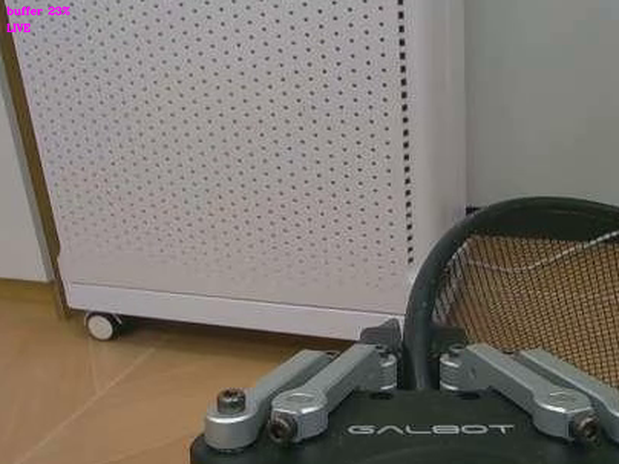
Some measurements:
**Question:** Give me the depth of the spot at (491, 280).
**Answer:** 1006 mm

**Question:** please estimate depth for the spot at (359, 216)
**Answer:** 711 mm

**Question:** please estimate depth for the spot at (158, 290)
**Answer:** 870 mm

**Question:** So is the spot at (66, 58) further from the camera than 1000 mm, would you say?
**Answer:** no

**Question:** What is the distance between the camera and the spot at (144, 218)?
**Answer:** 834 mm

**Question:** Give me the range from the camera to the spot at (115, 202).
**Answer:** 843 mm

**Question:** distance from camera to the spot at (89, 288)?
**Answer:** 920 mm

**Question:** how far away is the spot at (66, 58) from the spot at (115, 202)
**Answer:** 194 mm

